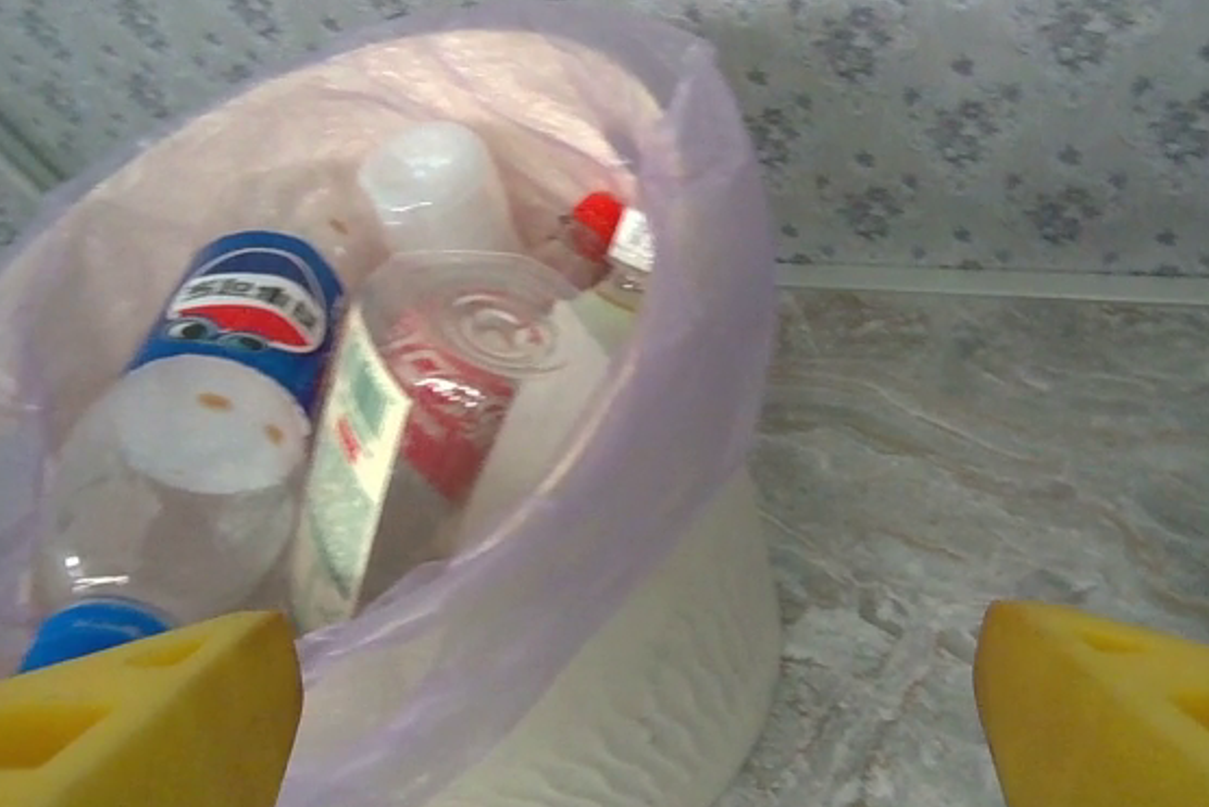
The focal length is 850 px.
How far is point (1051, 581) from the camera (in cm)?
42.0
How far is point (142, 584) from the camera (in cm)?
19.9
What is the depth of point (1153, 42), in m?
0.420
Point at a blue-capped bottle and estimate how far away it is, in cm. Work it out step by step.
Position in the image: (175, 483)
Endpoints: (102, 395), (302, 461)
Apparent size = √((302 − 102)² + (461 − 395)²) = 211 px
Physical size ≈ 5.6 cm
Distance = focal length × physical size / apparent size = 850 × 5.6 / 211 = 22.6 cm
